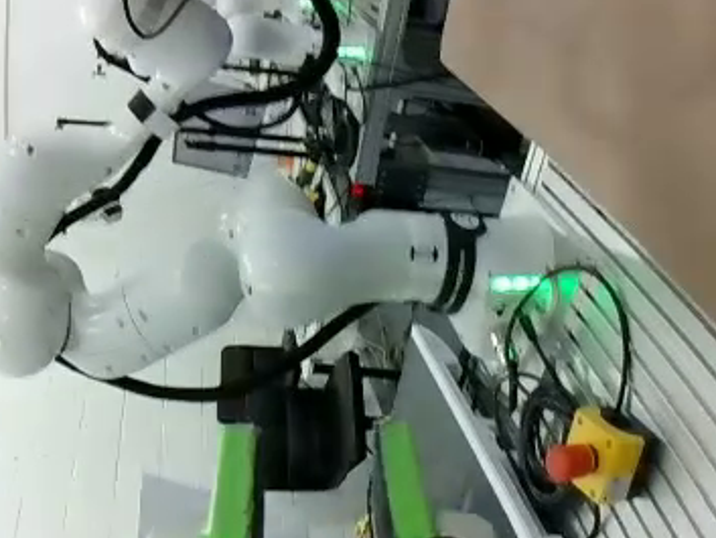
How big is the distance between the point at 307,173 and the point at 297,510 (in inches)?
45.22

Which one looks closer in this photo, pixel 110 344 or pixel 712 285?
pixel 712 285

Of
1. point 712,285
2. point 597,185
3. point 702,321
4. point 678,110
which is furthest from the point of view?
point 702,321

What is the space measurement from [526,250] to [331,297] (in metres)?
0.255

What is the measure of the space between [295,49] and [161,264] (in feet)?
4.032

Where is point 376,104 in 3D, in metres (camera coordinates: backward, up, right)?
(-1.872, 0.424, 0.051)

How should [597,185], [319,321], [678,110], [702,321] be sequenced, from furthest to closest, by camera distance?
[319,321] > [702,321] > [597,185] > [678,110]

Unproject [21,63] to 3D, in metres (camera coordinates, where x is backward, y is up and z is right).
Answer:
(-4.134, 1.293, -2.077)

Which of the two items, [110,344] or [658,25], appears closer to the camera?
[658,25]

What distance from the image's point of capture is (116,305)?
2.719 feet

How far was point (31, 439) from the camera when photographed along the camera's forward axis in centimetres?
270.9

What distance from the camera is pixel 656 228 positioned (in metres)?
0.520

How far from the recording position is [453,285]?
879mm

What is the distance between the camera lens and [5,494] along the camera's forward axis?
2.455 metres

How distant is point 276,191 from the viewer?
2.838 feet

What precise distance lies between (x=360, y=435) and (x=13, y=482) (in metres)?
1.343

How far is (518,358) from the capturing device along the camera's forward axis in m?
0.926

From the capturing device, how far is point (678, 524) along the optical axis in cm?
64.0

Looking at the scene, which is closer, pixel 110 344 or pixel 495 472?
pixel 110 344

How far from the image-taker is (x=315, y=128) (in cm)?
213.7

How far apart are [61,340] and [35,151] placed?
0.219 metres

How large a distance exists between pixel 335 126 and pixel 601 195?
1513mm

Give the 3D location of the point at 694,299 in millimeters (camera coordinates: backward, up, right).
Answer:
(-470, -20, 232)
